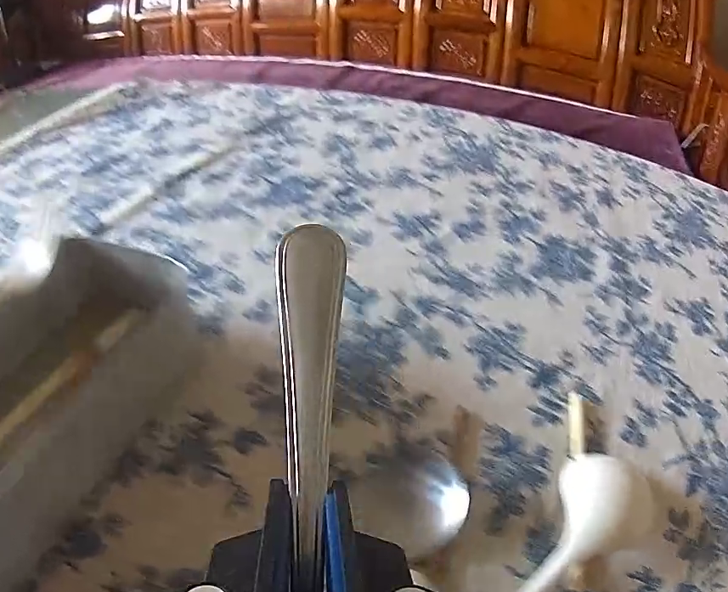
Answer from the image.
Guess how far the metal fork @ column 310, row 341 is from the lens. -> I'd estimate 135 millimeters.
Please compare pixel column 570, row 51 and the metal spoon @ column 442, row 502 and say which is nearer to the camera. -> The metal spoon @ column 442, row 502 is the nearer one.
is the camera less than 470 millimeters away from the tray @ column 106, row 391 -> yes
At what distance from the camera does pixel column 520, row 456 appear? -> It's 242 millimeters away.
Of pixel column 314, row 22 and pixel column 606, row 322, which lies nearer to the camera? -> pixel column 606, row 322
